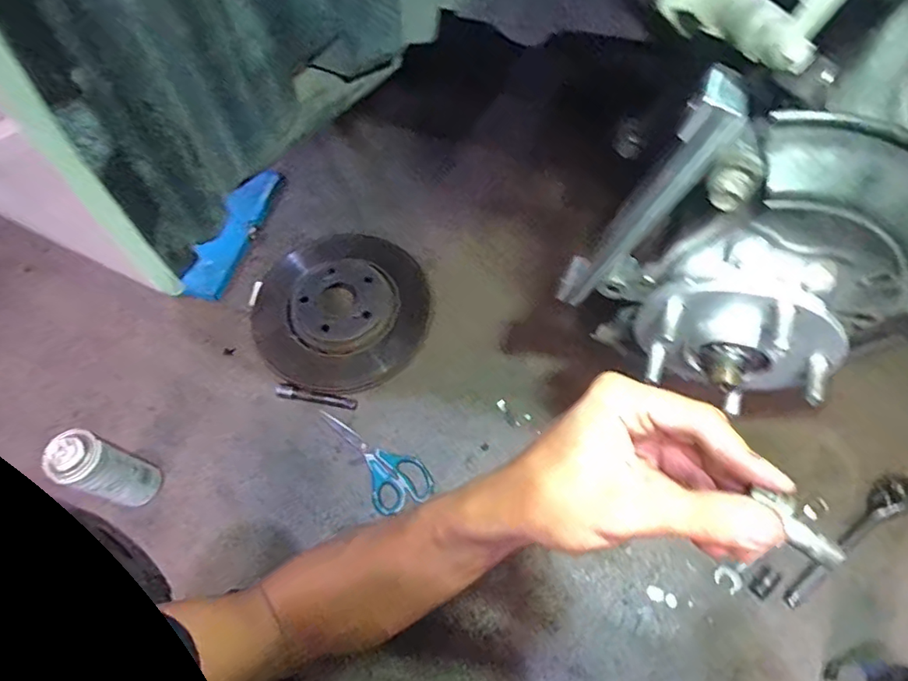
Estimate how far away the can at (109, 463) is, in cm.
69.9
